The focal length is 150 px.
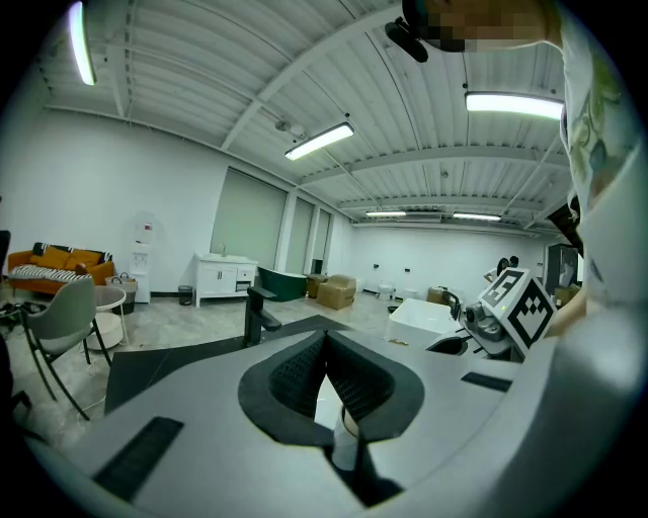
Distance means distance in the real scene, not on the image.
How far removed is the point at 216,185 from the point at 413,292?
20.032 ft

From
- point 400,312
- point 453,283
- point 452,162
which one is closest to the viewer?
point 400,312

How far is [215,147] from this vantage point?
2.124 metres

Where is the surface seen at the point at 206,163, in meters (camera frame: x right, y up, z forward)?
(-2.279, 1.822, 2.206)

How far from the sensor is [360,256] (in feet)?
19.684

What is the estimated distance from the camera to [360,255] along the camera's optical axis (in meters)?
6.001

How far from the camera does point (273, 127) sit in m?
2.006

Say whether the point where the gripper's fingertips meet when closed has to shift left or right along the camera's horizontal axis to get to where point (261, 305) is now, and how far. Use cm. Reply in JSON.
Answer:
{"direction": "left", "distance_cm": 19.8}

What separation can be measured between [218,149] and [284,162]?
1.416 meters

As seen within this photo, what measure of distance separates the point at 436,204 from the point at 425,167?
1.391 meters

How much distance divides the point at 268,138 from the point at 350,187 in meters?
2.412

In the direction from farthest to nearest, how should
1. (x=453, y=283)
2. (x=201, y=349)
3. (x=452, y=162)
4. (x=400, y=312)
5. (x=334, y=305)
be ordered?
(x=453, y=283), (x=334, y=305), (x=452, y=162), (x=400, y=312), (x=201, y=349)

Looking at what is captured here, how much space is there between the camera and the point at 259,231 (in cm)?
349.1

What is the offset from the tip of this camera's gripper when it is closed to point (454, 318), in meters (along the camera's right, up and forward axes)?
(1.778, -0.779, 1.572)

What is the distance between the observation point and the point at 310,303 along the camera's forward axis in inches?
141.68

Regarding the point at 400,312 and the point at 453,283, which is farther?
the point at 453,283

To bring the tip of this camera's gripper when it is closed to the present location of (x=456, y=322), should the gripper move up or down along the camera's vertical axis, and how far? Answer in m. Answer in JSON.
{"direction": "down", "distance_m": 0.722}

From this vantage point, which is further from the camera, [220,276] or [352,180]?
[352,180]

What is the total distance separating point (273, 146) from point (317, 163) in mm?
983

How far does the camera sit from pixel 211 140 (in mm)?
2003

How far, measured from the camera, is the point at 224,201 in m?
2.717

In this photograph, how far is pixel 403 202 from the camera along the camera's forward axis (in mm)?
3860

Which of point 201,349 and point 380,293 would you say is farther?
point 380,293

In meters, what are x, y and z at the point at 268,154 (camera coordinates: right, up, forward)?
(-1.199, 2.213, 2.772)

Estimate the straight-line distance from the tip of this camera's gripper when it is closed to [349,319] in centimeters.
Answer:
317.1

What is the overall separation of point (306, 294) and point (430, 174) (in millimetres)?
4035

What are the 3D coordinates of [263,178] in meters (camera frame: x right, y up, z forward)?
(-1.469, 1.909, 3.266)
